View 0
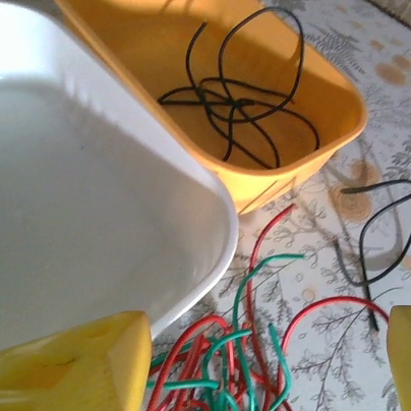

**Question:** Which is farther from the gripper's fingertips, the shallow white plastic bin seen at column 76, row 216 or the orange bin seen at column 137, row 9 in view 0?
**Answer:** orange bin

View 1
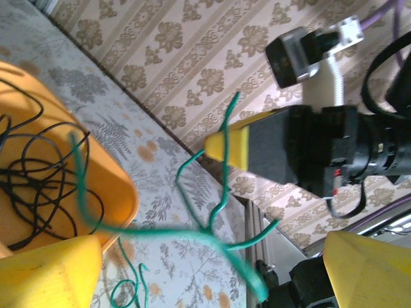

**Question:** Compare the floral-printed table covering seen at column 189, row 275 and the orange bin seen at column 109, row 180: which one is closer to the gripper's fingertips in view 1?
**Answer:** orange bin

